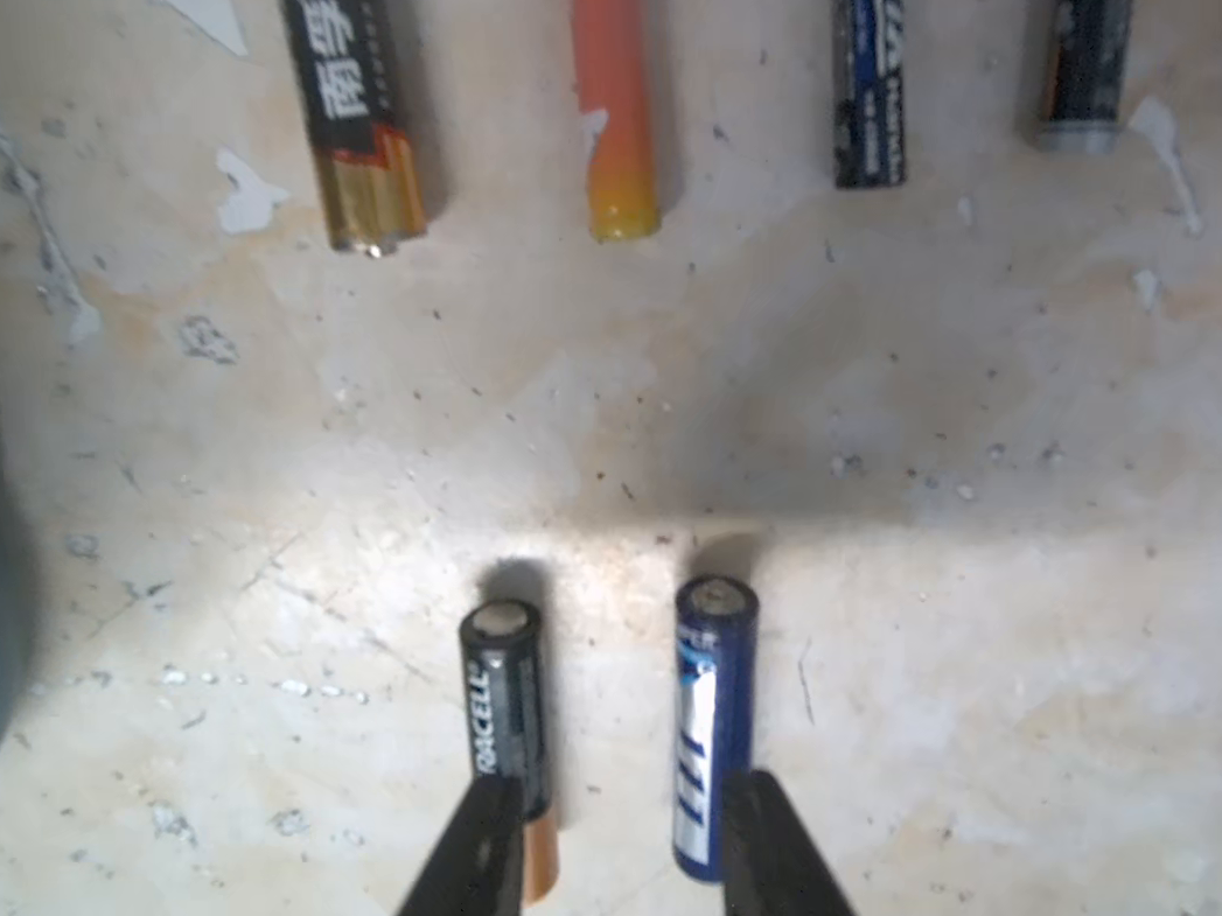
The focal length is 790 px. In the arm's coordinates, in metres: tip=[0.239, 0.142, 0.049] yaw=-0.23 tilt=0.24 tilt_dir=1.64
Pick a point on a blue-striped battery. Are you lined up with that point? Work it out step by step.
Blue-striped battery: at (716, 607)
Where the gripper would land: (633, 629)
Offset right in the picture ≈ 0.013 m
Offset up in the picture ≈ 0.009 m
Picture right, in the arm's axes = (cos(yaw), sin(yaw)) = (cos(-0.23), sin(-0.23)) = (0.974, -0.228)
Picture up, in the arm's axes = (-sin(yaw), cos(yaw)) = (0.228, 0.974)
Move = offset right × picture right + offset up × picture up = 0.013 × (0.974, -0.228) + 0.009 × (0.228, 0.974) = (0.015, 0.006) m
Goal = tip + move = (0.239, 0.142) + (0.015, 0.006) = (0.254, 0.148) m
Length of the move = √(0.015² + 0.006²) = 0.016 m
Lined up (within 0.02 m)? 0.016 < 0.02, so yes
